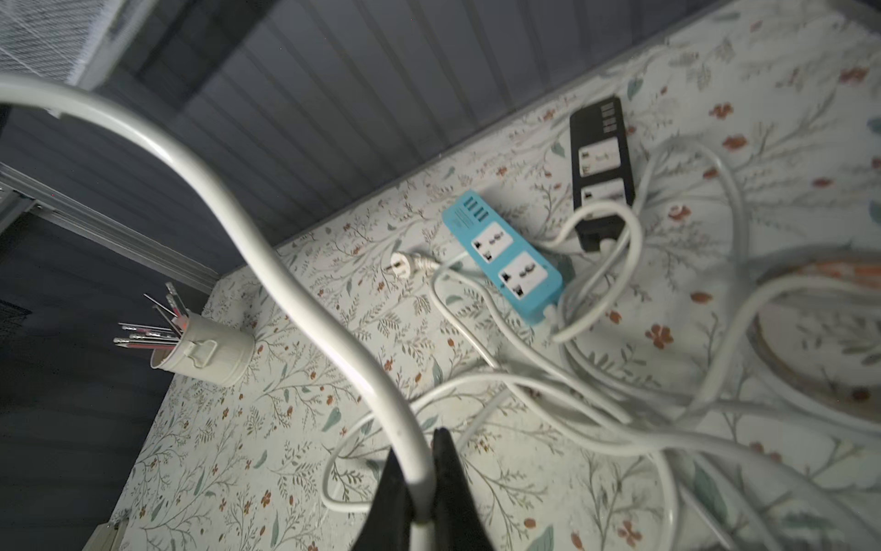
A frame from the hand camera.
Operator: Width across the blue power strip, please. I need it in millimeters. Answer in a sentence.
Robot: The span of the blue power strip from edge to edge is 48 millimeters.
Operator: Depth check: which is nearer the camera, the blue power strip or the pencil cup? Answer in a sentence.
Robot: The blue power strip and the pencil cup differ in depth, and the closer of them is the blue power strip.
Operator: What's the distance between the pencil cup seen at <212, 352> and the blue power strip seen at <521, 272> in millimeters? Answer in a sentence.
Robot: Between the pencil cup seen at <212, 352> and the blue power strip seen at <521, 272>, the distance is 491 millimeters.
